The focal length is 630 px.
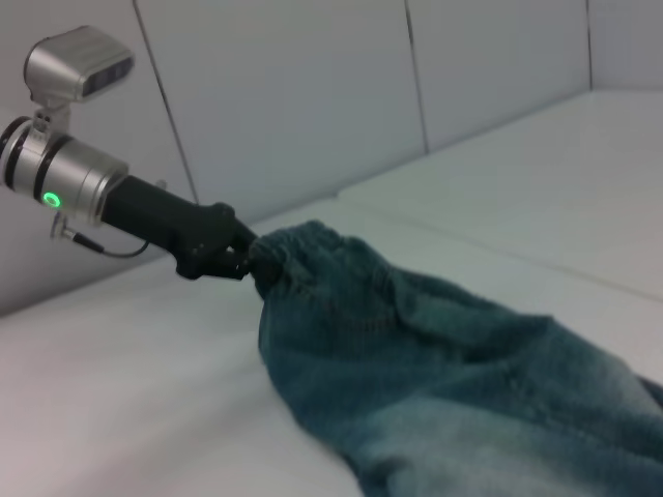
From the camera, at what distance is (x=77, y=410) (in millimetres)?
522

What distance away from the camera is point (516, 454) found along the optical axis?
0.36 metres

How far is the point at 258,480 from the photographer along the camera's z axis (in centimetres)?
39.5

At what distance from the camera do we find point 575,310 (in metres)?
0.50

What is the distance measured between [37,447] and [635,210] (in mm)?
589

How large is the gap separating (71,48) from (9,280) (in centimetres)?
41.7

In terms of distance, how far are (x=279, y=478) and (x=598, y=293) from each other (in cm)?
29.6

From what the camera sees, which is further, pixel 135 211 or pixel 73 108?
pixel 73 108

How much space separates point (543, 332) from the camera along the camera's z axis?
0.42 meters

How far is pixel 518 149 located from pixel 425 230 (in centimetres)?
29.2

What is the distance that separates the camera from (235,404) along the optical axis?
1.571ft

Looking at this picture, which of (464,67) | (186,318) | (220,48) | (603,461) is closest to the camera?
(603,461)

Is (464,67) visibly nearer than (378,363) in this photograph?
No

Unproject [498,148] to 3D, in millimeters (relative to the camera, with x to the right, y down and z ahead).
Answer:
(244, -154, 955)

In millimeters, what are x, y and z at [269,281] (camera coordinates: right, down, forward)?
(-57, 26, 519)

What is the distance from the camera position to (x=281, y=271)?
1.694 ft

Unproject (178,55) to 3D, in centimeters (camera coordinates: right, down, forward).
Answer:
(-19.5, -23.8, 77.2)

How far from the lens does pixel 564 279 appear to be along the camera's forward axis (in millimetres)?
547

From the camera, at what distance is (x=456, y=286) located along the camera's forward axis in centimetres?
50.8

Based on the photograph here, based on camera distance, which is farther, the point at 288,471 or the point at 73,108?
the point at 73,108

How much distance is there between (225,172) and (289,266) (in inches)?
14.41

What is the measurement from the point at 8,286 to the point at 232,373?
394 millimetres

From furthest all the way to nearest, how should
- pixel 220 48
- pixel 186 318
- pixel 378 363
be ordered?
pixel 220 48
pixel 186 318
pixel 378 363
